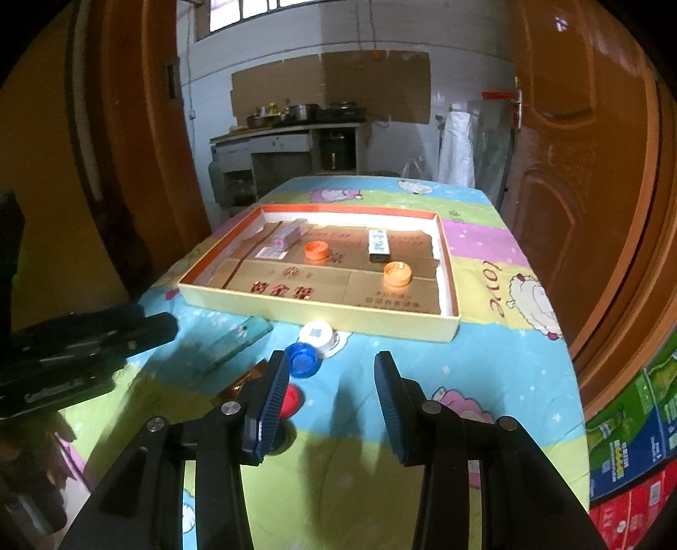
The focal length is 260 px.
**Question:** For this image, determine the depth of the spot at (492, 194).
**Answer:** Its depth is about 129.9 centimetres.

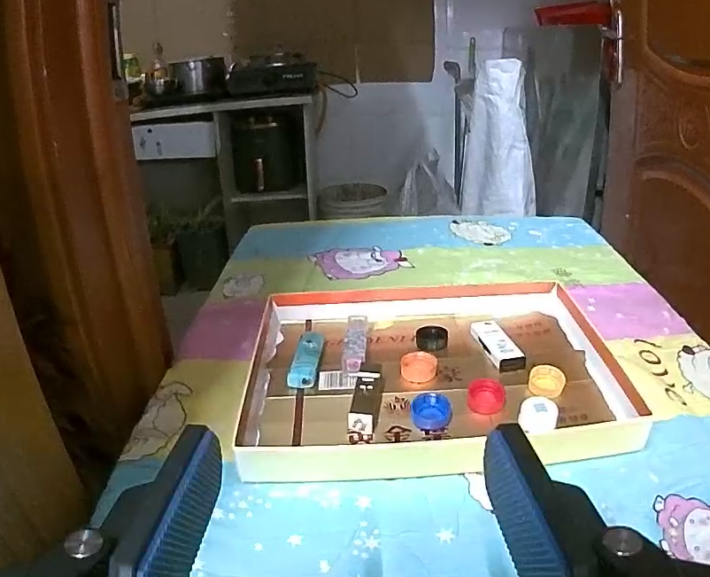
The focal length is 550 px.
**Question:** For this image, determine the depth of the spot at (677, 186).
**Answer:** Its depth is about 94.0 centimetres.

